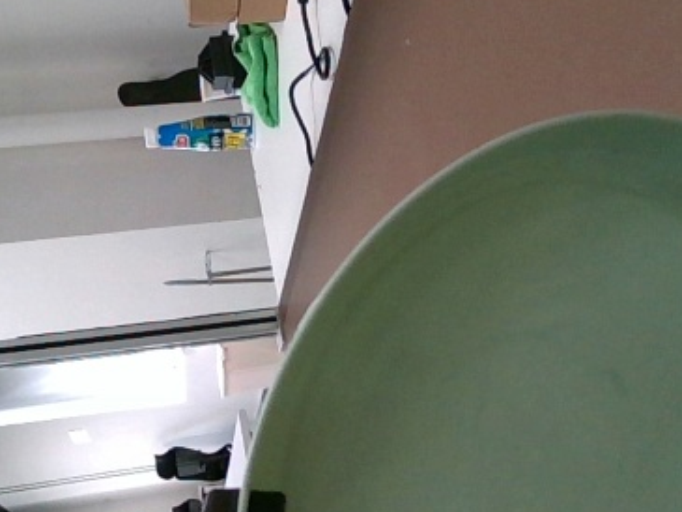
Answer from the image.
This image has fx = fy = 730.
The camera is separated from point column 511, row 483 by 0.194 m.
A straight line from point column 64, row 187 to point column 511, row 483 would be 2.504 m long.
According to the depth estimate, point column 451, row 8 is 0.448 m from the camera.
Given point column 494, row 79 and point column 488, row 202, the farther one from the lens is point column 494, row 79.
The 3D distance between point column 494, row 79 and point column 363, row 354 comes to 0.278 m.
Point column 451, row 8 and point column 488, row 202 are 0.321 m apart.
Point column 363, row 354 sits 0.167 m from the camera.
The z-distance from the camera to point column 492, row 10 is 0.399 m.
